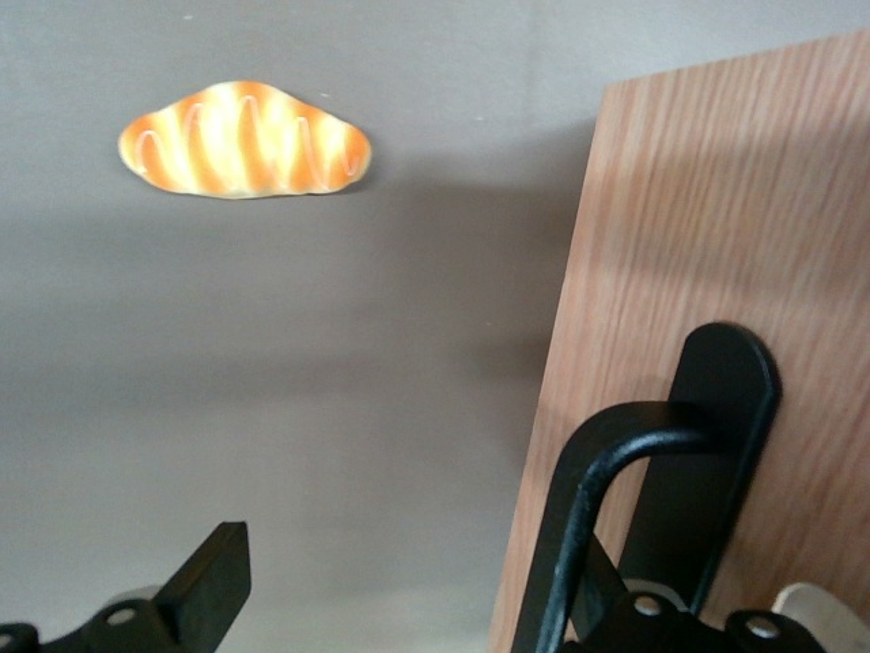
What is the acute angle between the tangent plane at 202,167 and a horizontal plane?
17 degrees.
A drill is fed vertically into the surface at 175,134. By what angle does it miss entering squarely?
19 degrees.
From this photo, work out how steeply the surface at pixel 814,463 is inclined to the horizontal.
83 degrees.
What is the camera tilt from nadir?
21 degrees.
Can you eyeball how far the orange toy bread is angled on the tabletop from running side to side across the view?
1 degree.
